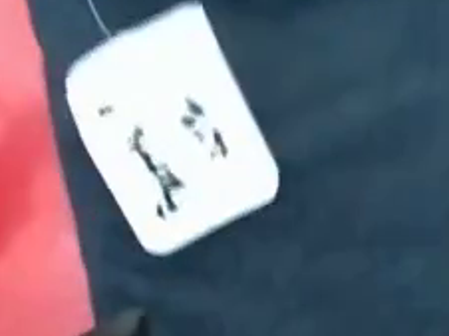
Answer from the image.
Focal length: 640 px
The physical width of the white tag comes out to 37 millimeters.
